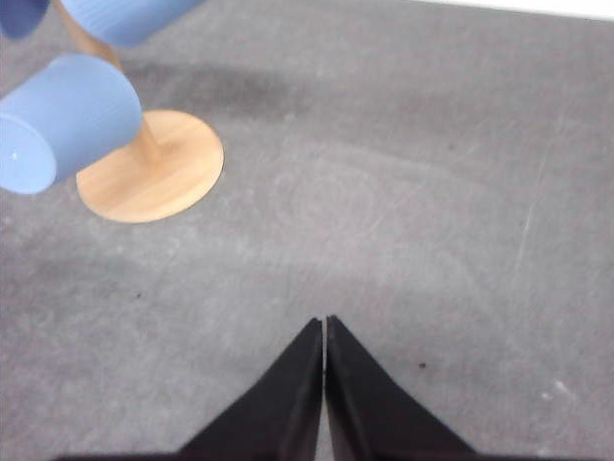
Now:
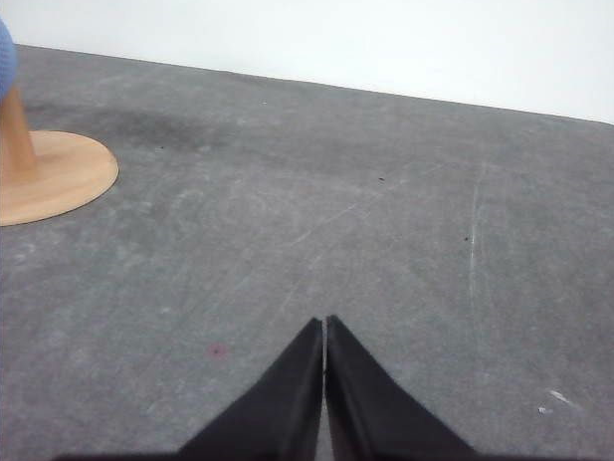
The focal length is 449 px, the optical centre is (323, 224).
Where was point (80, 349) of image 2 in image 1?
[226, 334]
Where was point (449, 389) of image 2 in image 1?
[477, 376]
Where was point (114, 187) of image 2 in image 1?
[223, 173]
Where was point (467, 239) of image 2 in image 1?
[521, 224]
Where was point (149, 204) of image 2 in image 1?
[252, 192]
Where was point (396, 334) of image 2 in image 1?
[443, 325]
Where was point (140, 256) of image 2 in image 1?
[253, 249]
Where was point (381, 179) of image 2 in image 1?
[451, 148]
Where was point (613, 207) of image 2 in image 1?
out of view
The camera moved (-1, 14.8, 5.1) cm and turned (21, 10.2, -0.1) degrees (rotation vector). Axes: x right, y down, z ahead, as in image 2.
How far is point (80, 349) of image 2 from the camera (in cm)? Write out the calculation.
Same point in image 1: (226, 334)
Lens distortion: small
With the camera's turn undone = (226, 334) rotated by (-21, -10.2, 0.1) degrees = (109, 551)
Shift in y = 551 - 349 = 202 px
Pixels from centre = 551 - 224 = 327 px
Depth = (focal length * move down - pixels from centre * move ahead) / shift = (449 * 14.8 - 327 * 5.1) / 202 = (6645.2 - 1667.7) / 202 = 4977.5 / 202 = 24.6 cm
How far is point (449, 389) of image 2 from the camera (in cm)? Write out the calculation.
Same point in image 1: (477, 376)
Lens distortion: small
With the camera's turn undone = (477, 376) rotated by (-21, -10.2, 0.1) degrees = (414, 583)
Shift in y = 583 - 389 = 194 px
Pixels from centre = 583 - 224 = 359 px
Depth = (focal length * move down - pixels from centre * move ahead) / shift = (449 * 14.8 - 359 * 5.1) / 194 = (6645.2 - 1830.9) / 194 = 4814.3 / 194 = 24.8 cm
